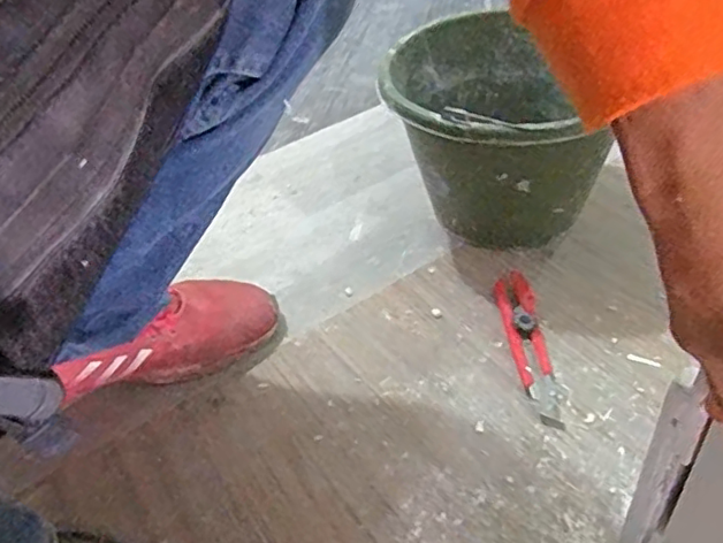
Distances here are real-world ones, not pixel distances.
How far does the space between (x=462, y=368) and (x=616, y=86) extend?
39.0 centimetres

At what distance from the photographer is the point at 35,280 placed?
207 millimetres

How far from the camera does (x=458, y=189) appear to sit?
63.6 cm

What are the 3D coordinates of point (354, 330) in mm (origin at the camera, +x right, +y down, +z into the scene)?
(-7, 56, 627)

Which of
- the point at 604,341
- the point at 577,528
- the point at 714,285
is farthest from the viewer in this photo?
the point at 604,341

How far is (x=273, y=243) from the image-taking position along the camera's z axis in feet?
2.41

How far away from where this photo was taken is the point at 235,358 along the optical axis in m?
0.60

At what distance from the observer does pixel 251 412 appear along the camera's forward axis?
56.9 cm

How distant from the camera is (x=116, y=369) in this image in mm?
552

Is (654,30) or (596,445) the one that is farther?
(596,445)

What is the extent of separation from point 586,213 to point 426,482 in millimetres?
349

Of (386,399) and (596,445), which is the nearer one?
(596,445)

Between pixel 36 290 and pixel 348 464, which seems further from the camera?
pixel 348 464

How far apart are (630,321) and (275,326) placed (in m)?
0.32

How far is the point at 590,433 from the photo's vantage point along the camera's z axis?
51.5cm

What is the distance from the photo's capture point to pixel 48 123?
198 mm

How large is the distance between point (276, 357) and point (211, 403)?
0.07 meters

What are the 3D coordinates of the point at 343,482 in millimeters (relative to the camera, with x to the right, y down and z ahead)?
(-14, 162, 511)

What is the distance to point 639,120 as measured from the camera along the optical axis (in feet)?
0.69

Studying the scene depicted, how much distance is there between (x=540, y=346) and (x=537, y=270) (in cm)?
10.0

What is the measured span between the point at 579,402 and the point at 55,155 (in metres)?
0.45

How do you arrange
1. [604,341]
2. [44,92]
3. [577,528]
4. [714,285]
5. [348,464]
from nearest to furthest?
[44,92], [714,285], [577,528], [348,464], [604,341]

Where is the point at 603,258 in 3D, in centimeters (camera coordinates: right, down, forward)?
(24.2, -1.3, 66.6)
